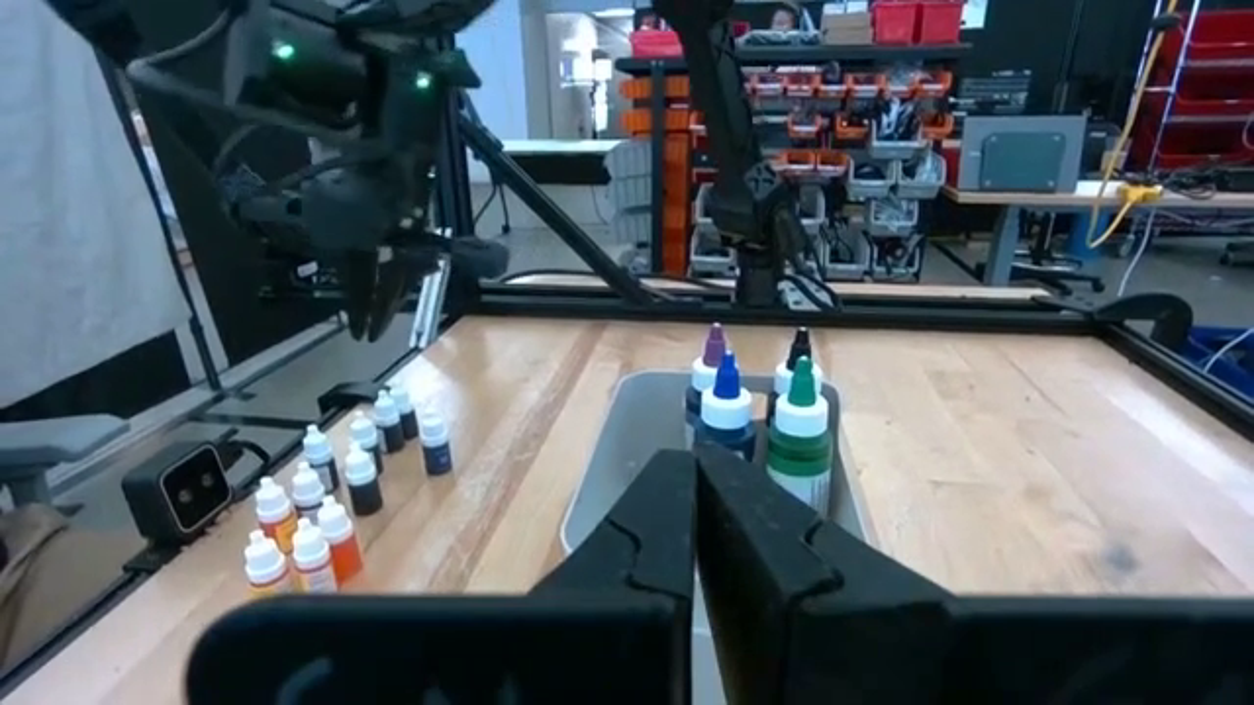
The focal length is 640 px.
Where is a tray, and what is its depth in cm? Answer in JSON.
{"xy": [641, 414], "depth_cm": 42.3}
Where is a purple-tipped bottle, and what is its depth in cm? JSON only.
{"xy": [716, 343], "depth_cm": 37.6}
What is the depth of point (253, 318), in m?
2.67
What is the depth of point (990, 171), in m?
2.05
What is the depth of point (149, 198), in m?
2.16
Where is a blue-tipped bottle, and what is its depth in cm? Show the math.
Pixel: (725, 429)
Edge pixels: (701, 402), (752, 407)
Size in the image = √((752 − 701)² + (407 − 402)²) = 51 px
True size ≈ 2.7 cm
Depth = focal length × true size ÷ size in the image = 640 × 2.7 ÷ 51 = 33.9 cm
